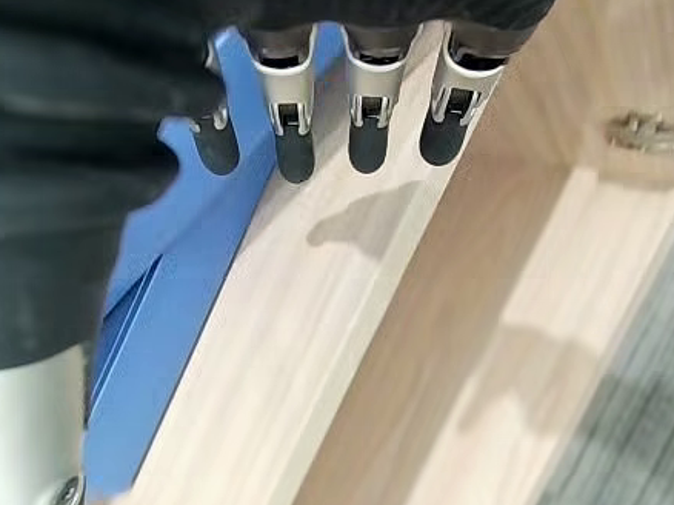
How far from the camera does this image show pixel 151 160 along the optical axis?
0.056m

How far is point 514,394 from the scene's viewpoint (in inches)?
20.63

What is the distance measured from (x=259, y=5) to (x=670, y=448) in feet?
1.903

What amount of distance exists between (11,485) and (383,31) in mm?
110

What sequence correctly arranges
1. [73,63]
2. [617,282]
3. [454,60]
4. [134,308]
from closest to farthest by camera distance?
1. [73,63]
2. [454,60]
3. [134,308]
4. [617,282]

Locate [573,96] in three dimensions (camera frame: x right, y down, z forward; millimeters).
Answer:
(189, -126, 428)

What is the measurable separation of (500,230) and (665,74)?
0.240 metres

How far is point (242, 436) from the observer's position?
0.760ft

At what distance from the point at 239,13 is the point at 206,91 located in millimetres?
10

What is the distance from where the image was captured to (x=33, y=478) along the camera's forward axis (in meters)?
0.058

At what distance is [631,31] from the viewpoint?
0.340 metres

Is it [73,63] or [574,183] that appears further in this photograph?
[574,183]

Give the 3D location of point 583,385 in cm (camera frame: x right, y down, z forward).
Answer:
(23.7, 13.0, 49.8)

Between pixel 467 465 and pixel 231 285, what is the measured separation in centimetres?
38.8

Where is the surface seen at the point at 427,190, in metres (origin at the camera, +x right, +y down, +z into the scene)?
(0.038, -0.027, 0.219)

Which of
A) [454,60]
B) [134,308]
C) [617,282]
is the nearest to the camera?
[454,60]

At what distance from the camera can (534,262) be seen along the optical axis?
555mm

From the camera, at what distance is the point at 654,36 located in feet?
1.104

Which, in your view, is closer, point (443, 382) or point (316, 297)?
point (316, 297)

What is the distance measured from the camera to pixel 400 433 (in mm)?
569

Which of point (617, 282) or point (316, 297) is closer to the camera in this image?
point (316, 297)

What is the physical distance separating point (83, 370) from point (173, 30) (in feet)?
0.142

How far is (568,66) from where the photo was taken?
396 mm
